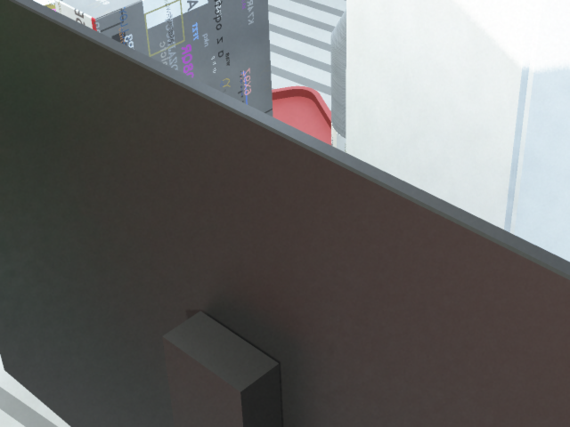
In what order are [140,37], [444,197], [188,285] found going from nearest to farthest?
[188,285] < [444,197] < [140,37]

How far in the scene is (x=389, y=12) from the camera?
0.627 meters

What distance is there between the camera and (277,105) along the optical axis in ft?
4.051

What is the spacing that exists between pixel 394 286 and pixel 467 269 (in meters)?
0.041

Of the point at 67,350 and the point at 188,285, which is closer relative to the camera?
the point at 188,285

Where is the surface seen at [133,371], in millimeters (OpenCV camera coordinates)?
(-89, 93, 633)

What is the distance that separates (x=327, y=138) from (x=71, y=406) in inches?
20.75

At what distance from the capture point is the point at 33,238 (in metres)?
0.649

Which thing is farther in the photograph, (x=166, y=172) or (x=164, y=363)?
(x=164, y=363)

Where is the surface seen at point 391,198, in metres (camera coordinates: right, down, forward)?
(0.039, -0.005, 0.396)

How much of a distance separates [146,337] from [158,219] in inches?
3.86

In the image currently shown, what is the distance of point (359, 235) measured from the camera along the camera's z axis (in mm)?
419

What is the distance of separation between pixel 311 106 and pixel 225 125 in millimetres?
787

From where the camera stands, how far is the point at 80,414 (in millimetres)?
727

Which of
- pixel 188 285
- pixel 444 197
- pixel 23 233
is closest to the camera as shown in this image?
pixel 188 285

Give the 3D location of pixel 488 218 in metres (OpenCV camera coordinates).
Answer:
(0.102, 0.002, 0.540)

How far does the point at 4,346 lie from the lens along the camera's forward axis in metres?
0.776

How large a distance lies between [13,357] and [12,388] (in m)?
0.127

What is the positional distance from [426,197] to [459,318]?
0.158 ft

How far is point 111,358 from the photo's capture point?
64.7 cm

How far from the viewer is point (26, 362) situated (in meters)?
0.758

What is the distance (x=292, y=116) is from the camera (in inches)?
47.77

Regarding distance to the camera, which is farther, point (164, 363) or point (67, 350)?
point (67, 350)
